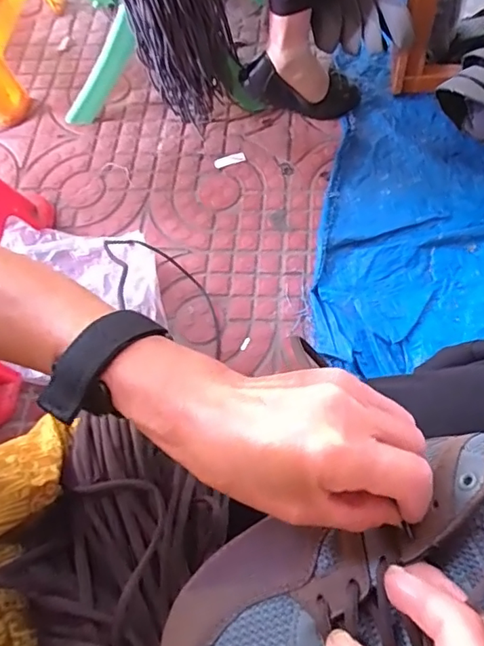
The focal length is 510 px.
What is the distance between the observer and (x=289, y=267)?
0.825 metres

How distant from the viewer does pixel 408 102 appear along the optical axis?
0.895 meters

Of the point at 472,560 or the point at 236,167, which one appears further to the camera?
the point at 236,167

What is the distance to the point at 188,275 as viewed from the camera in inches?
33.34

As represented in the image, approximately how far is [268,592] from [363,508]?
6.6cm

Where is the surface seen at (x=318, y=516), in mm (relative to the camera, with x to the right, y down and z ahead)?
(35, 81, 223)

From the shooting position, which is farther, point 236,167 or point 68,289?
point 236,167

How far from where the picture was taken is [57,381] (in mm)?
254

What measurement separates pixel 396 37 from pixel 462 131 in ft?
0.692

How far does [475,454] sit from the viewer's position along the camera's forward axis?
0.235 m

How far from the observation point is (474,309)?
2.451 feet

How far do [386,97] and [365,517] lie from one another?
88.3 cm

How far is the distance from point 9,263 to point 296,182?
2.185 feet

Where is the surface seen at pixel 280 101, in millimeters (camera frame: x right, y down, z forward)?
(75, -403, 896)

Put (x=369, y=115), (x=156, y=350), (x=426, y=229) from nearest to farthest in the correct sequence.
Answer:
(x=156, y=350) < (x=426, y=229) < (x=369, y=115)

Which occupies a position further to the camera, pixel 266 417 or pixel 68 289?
pixel 68 289

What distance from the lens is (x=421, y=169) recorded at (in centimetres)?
84.8

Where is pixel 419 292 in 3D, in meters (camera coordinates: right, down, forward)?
(0.285, -0.050, 0.773)

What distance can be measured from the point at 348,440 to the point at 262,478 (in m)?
0.041

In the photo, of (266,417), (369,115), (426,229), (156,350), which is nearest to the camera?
(266,417)

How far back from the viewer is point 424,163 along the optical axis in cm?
85.0

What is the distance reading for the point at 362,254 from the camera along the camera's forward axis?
0.802 metres

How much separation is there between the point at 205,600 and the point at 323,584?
0.058 metres
